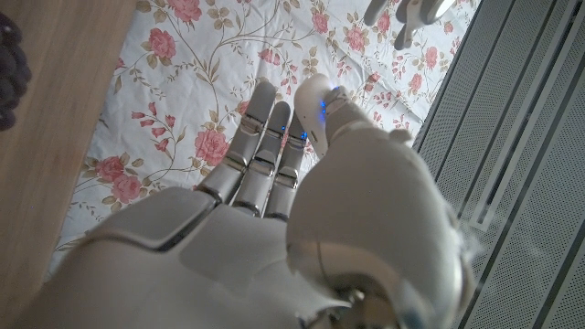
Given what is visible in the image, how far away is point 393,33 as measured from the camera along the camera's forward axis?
0.603m

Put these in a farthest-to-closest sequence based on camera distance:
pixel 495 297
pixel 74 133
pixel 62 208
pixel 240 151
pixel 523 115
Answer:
pixel 523 115, pixel 495 297, pixel 62 208, pixel 74 133, pixel 240 151

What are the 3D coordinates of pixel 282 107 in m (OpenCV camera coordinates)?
(-0.010, -0.044, 0.151)

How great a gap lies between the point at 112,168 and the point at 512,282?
150.3 centimetres

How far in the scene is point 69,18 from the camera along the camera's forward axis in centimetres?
24.1

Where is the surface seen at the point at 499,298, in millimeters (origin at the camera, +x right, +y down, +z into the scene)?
(922, 534, 923)

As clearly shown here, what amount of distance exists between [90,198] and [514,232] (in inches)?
60.91

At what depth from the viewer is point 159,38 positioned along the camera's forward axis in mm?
404

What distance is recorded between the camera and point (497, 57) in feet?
3.920

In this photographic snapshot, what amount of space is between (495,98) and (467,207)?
0.597 metres

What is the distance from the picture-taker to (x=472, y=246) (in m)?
1.055

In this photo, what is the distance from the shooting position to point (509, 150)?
40.79 inches

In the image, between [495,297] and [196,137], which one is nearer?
[196,137]

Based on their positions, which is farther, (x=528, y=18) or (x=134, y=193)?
(x=528, y=18)

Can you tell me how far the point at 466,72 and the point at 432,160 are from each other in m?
0.560

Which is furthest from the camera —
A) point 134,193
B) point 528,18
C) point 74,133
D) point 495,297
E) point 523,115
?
point 528,18

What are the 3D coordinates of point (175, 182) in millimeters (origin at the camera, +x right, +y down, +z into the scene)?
(-288, 24, 481)

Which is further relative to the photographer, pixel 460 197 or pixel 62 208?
pixel 460 197

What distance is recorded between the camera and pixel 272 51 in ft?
1.622

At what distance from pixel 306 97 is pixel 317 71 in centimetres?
47.7

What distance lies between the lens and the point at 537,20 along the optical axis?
1.089 m

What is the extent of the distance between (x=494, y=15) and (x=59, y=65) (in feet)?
6.564

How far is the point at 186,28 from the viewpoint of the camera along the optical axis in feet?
1.374
